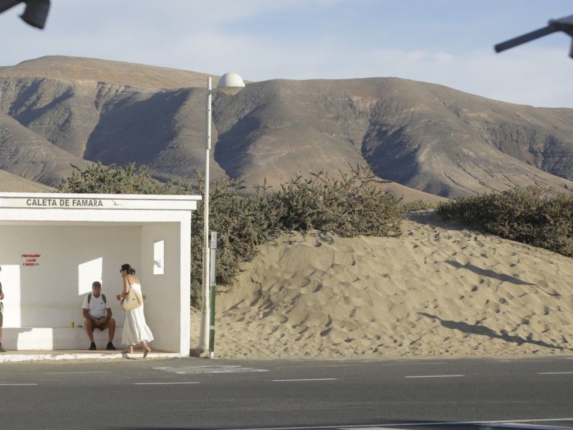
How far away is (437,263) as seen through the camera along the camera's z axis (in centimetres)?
3326

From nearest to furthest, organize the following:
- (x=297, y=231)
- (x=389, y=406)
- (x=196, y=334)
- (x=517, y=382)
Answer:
(x=389, y=406)
(x=517, y=382)
(x=196, y=334)
(x=297, y=231)

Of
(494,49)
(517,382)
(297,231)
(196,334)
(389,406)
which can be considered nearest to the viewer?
(494,49)

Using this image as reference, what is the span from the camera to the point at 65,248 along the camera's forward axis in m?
26.4

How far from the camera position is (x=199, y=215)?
31792 mm

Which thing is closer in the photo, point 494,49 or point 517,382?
point 494,49

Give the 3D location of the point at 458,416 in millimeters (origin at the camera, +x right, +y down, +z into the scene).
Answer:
(2088, 2464, 15738)

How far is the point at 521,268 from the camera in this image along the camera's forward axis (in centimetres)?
3365

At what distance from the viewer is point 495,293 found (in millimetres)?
31824

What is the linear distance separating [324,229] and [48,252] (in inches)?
402

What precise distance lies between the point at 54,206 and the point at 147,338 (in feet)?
10.8

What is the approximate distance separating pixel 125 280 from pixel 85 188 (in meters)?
8.44

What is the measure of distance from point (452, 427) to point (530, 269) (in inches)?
770

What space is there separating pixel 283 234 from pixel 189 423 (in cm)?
1958

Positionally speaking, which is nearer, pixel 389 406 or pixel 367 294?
pixel 389 406

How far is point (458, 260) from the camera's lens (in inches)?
1331

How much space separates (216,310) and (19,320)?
578cm

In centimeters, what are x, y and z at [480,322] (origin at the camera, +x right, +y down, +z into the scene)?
(444, 250, 3000)

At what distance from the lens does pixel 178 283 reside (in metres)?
25.6

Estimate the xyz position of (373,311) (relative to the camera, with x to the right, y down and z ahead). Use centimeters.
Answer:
(199, 225, 2981)

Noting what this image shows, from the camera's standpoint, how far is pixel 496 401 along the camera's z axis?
58.1ft

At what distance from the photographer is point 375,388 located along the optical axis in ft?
63.4

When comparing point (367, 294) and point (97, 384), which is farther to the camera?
point (367, 294)
